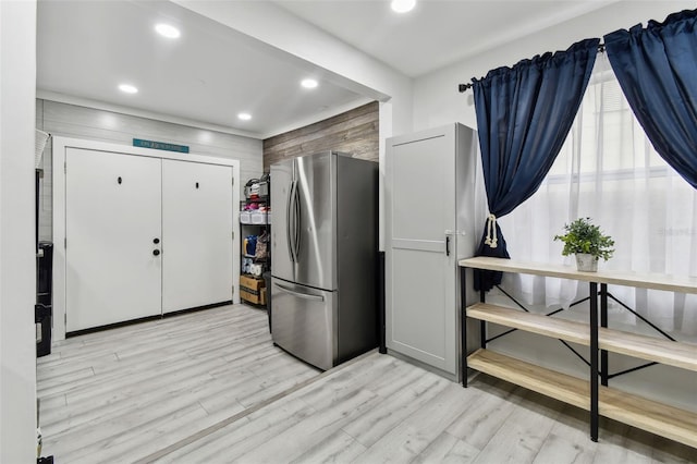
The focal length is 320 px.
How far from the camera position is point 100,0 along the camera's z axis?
6.93 feet

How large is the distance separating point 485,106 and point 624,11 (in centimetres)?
98

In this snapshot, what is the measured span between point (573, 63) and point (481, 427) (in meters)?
2.50

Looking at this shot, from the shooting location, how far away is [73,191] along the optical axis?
144 inches

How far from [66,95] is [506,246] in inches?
194

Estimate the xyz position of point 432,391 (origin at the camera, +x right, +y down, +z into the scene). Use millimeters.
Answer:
(617, 1166, 2332)

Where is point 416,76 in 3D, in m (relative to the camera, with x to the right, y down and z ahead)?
(0.71, -1.61, 3.32)

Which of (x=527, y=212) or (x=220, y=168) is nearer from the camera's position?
(x=527, y=212)

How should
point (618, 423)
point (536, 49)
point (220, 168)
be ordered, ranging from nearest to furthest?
point (618, 423), point (536, 49), point (220, 168)

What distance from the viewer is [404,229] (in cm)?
276

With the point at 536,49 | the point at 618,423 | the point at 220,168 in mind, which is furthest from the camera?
the point at 220,168

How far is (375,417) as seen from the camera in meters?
2.04

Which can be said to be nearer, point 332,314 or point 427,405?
point 427,405

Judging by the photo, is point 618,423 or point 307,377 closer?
point 618,423

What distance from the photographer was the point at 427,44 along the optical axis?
107 inches

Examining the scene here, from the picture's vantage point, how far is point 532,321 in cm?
218

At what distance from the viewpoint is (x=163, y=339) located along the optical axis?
358cm

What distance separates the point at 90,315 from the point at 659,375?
532 centimetres

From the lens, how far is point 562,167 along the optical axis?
238 cm

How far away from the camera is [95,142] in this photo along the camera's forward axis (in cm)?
379

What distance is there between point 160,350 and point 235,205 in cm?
240

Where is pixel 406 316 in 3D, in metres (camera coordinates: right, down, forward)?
(0.50, 0.73, 2.76)

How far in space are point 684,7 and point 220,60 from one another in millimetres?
3339
